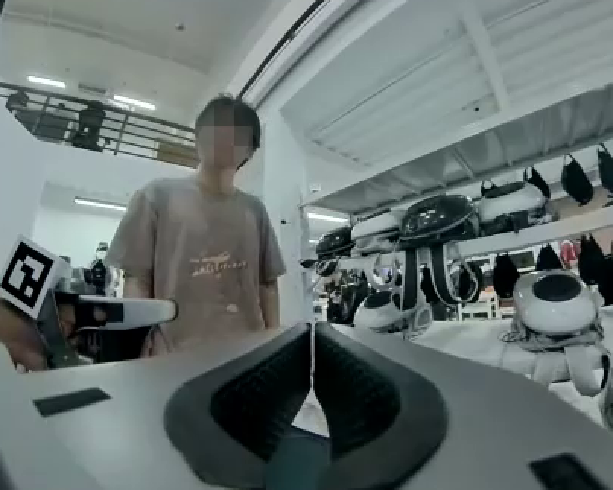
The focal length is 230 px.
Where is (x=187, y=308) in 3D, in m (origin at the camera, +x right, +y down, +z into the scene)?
(-0.309, 0.169, 0.567)

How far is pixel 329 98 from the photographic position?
5.634 feet

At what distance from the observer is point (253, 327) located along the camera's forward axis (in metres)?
0.657

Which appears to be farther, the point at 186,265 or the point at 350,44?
the point at 350,44

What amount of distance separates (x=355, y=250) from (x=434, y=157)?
56.0cm

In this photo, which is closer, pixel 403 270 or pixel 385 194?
pixel 403 270

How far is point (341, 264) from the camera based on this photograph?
1.154 metres

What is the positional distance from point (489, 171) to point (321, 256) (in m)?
1.104

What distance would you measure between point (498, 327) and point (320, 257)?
3.327 feet

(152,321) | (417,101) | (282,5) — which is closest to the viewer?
(152,321)

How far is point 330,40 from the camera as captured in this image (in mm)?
1133

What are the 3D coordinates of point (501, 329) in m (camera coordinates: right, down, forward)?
(0.889, 0.418, 0.853)

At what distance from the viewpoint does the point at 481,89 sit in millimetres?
1485

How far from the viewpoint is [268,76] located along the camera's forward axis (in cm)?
154.9

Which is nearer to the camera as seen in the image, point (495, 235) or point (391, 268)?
point (495, 235)

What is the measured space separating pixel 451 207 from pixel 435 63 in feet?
4.651

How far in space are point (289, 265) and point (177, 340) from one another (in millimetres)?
897

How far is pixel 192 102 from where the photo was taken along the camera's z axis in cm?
466.6

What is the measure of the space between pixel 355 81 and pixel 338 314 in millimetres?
1775

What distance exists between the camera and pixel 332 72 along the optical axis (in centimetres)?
123.9

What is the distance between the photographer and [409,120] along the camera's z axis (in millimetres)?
2051

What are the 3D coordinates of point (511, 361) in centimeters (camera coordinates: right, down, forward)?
(65.4, 40.1, 56.2)

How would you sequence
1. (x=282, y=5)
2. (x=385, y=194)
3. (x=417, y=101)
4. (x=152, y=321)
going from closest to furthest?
1. (x=152, y=321)
2. (x=385, y=194)
3. (x=417, y=101)
4. (x=282, y=5)
